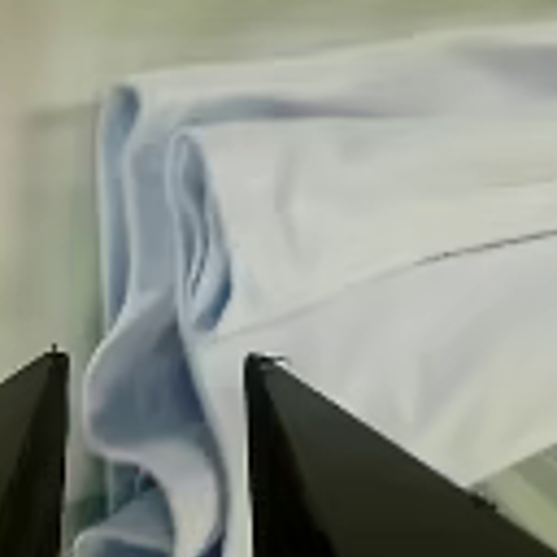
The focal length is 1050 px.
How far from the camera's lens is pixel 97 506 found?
0.248 metres

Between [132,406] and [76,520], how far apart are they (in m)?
0.036

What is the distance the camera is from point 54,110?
20.0 cm

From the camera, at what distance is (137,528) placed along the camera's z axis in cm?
23.8

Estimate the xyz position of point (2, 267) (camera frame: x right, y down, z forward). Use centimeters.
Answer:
(-5.5, -0.2, 20.6)

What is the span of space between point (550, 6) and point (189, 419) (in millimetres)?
147

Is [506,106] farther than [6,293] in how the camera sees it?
Yes

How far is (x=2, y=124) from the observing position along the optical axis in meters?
0.193

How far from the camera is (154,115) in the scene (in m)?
0.207

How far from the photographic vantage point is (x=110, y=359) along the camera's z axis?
0.223 m

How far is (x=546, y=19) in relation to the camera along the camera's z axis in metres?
0.283

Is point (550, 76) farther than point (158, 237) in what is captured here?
Yes

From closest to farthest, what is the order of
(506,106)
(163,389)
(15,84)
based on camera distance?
(15,84) < (163,389) < (506,106)

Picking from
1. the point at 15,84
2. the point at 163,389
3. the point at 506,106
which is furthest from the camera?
the point at 506,106

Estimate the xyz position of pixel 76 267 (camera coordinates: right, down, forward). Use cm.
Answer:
(-4.3, -0.2, 21.8)

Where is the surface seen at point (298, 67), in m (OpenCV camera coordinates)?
(0.004, -0.047, 0.231)

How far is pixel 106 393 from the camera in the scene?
0.742 ft

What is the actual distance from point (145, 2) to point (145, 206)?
1.61 inches

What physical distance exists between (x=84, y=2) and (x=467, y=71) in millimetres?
112

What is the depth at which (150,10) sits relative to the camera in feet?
0.670

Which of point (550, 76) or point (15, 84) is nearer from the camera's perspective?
point (15, 84)

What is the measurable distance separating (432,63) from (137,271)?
0.310 ft

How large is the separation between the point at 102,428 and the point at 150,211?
5.1 cm
